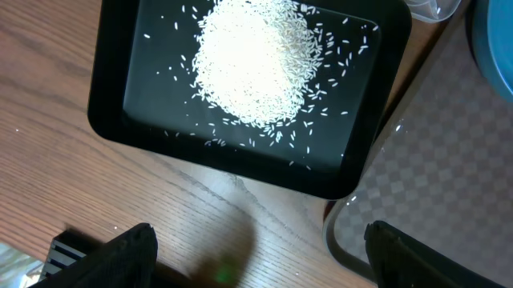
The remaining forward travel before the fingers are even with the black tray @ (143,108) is 20.4 cm.
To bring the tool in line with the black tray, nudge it left.
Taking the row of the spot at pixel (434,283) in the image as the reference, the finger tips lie above it.
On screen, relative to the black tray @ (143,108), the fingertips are lower.
